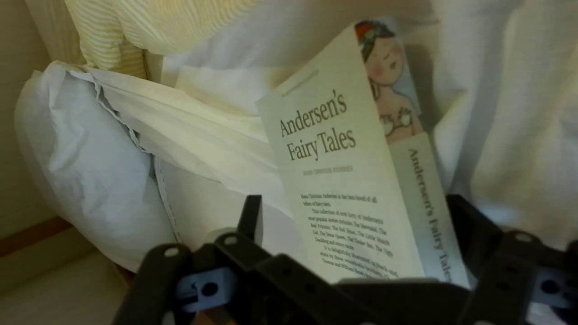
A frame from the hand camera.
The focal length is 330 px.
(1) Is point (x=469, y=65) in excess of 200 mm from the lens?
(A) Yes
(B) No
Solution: B
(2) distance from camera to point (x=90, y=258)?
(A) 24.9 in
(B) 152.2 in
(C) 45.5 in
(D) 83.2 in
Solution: C
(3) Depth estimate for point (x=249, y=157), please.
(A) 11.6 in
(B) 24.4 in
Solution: A
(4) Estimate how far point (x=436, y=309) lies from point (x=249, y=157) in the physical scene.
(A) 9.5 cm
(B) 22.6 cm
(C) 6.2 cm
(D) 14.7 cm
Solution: B
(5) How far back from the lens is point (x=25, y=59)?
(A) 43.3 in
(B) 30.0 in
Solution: A
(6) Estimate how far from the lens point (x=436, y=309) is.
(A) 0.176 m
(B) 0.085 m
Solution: B
